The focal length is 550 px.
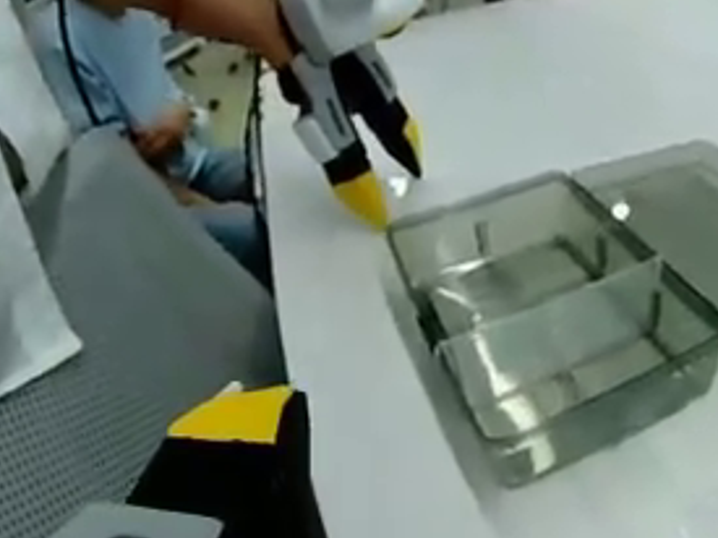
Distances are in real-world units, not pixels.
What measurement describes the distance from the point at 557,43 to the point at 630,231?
18.42 inches

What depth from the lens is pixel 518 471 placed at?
214 mm

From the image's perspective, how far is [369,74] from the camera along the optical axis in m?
0.40

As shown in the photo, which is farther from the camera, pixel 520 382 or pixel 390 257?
pixel 390 257

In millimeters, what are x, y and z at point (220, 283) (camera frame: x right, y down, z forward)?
(-88, 12, 344)

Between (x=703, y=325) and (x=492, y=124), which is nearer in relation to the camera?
(x=703, y=325)

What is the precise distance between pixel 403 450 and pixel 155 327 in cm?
13.6

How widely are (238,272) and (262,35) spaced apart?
152mm

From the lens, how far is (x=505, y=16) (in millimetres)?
771

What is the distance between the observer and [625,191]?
0.32 metres

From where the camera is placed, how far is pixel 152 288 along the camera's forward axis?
285 mm

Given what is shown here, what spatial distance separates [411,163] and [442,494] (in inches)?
10.80

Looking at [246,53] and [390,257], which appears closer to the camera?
[390,257]

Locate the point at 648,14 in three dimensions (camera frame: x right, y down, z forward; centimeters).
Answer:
(41.4, -37.3, 66.4)

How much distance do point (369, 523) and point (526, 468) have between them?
2.93 inches

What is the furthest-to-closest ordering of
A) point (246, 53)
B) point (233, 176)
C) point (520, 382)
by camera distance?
point (246, 53) > point (233, 176) > point (520, 382)

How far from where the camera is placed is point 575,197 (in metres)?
0.31

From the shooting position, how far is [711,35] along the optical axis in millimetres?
553

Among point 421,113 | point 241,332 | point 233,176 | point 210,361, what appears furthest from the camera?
point 233,176

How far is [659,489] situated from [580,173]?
202mm

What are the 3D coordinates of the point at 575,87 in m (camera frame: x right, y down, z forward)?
(0.221, -0.187, 0.515)

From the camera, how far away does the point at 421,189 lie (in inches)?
17.04

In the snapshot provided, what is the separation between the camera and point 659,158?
1.062 ft
